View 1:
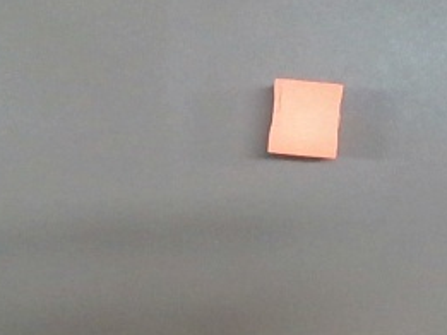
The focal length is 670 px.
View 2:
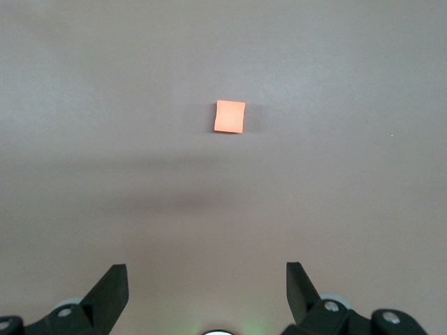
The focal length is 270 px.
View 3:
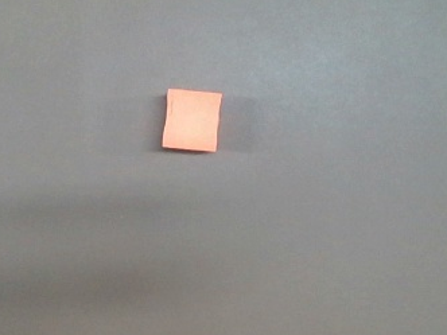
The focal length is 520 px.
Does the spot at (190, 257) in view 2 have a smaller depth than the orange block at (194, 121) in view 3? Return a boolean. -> false
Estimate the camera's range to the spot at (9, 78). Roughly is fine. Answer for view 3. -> 623 mm
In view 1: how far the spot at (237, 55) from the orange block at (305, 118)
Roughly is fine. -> 104 mm
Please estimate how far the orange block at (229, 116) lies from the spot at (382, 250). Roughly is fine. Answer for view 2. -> 508 mm
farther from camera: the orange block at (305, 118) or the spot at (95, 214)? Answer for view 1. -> the spot at (95, 214)
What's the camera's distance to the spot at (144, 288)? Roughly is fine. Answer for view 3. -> 651 mm
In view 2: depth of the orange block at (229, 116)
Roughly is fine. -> 571 mm
